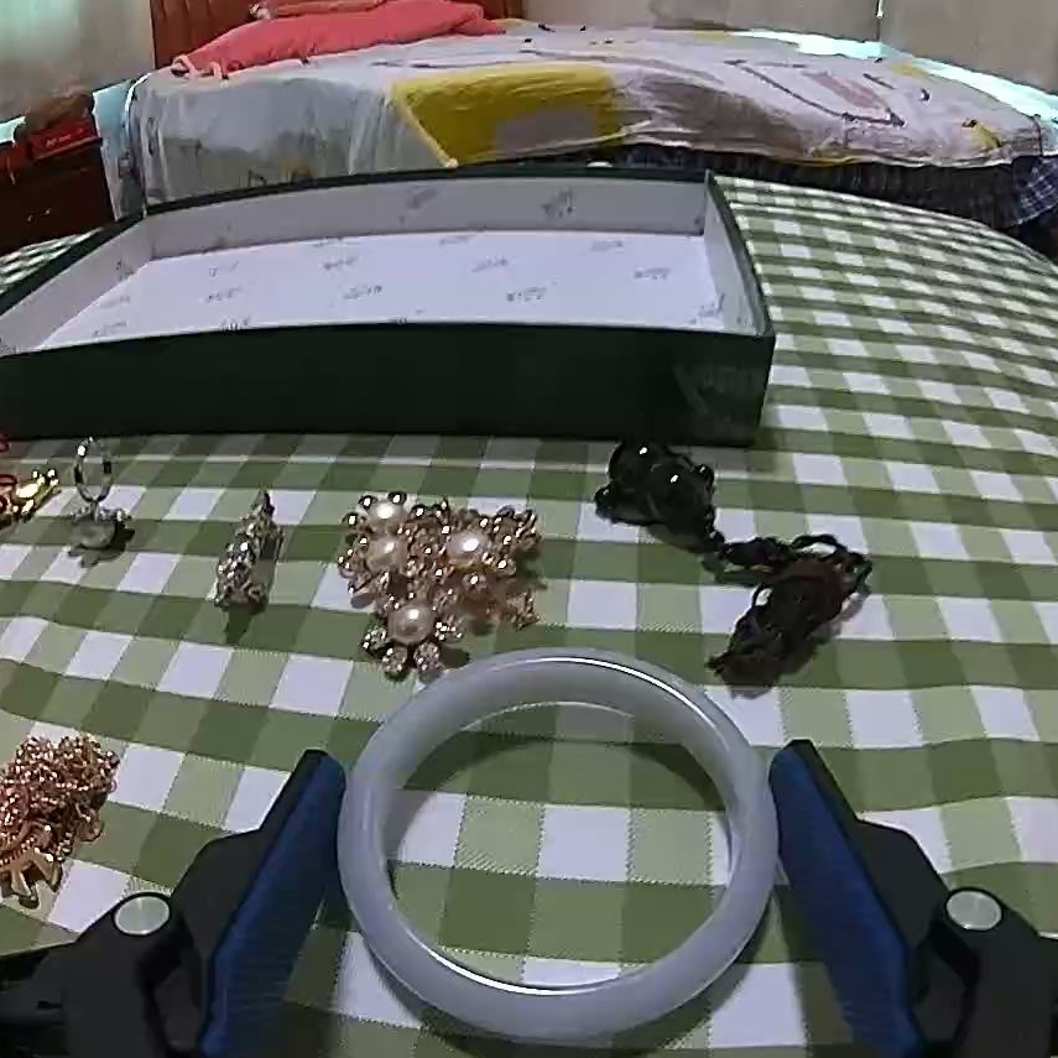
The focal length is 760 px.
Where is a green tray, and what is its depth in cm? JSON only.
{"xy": [329, 379], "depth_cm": 20.8}
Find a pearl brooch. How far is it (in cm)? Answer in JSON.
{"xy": [441, 577], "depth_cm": 16.0}
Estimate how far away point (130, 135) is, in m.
1.763
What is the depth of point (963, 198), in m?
0.985
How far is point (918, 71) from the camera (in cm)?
119.7
